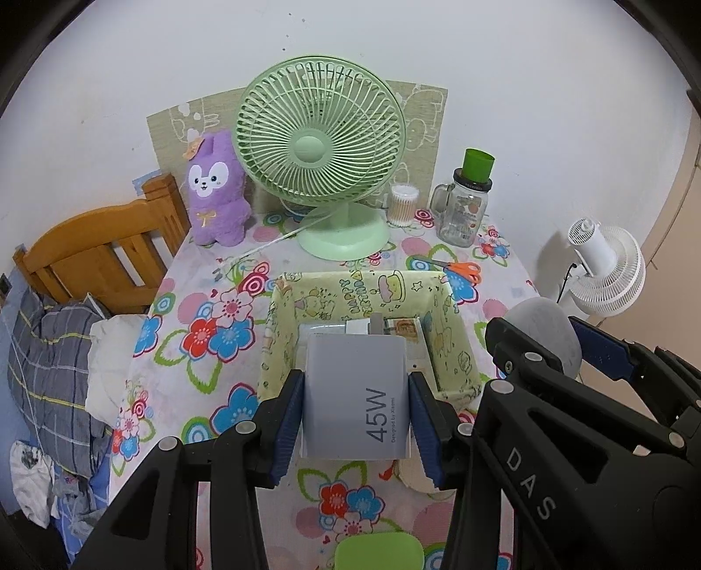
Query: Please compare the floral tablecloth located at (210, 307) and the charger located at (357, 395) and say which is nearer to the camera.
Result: charger
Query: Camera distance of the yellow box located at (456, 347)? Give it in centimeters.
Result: 26.1
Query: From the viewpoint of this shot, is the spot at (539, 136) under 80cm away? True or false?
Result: True.
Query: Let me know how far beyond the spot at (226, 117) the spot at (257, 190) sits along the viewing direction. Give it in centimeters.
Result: 14.0
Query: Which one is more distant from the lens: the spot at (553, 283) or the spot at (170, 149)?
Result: spot at (553, 283)
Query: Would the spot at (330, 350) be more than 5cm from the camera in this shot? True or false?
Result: True.
